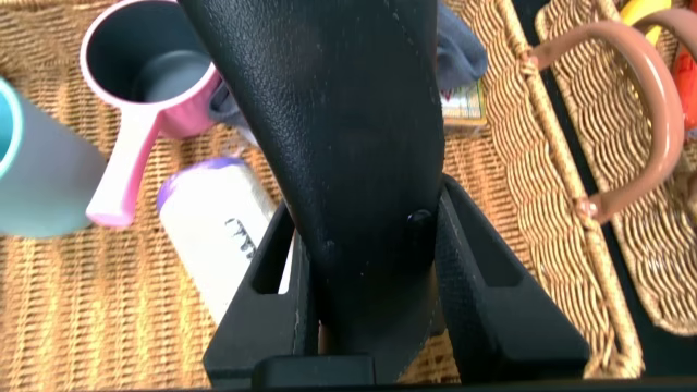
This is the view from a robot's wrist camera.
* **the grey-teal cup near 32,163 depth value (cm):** 17.2
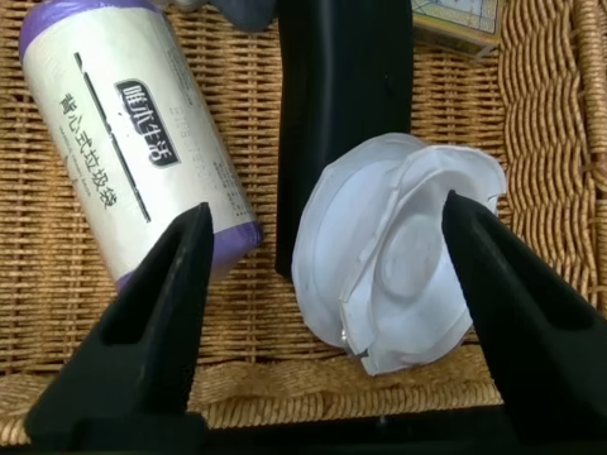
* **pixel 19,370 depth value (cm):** 18.9
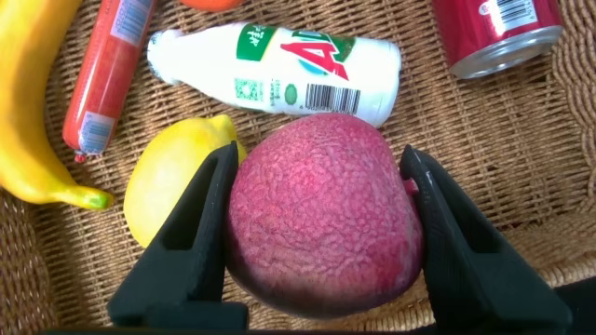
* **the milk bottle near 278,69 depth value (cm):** 16.2
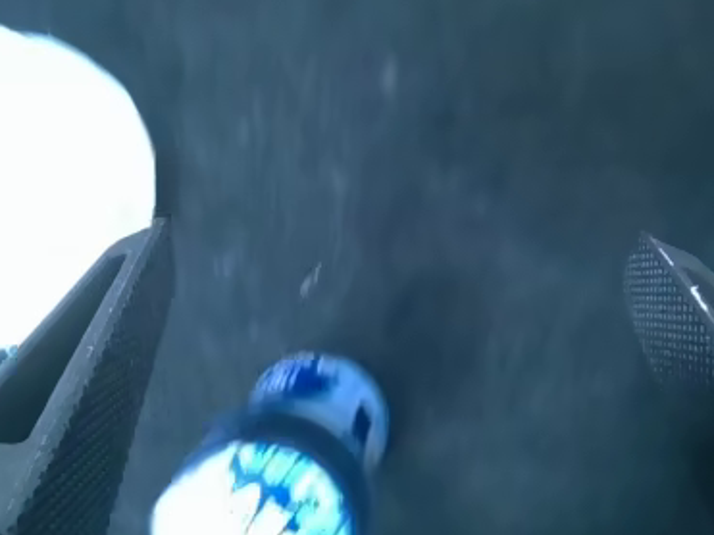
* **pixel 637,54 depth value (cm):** 19.5
